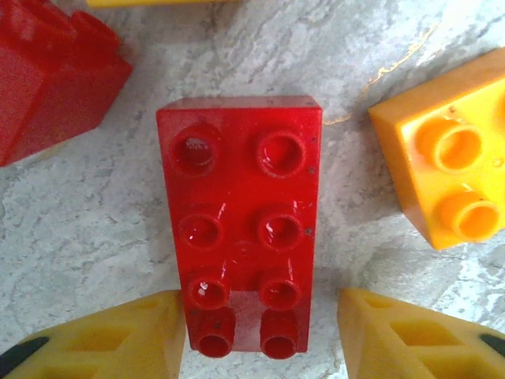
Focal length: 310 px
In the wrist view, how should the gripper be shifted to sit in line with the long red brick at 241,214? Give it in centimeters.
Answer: 0.4 to the left, 3.9 up
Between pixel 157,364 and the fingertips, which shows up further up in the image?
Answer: the fingertips
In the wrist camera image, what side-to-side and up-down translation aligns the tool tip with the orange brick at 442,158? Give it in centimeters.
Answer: 3.5 to the right, 5.2 up
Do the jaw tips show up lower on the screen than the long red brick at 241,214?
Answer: yes
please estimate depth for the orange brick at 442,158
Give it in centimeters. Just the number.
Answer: 5.9
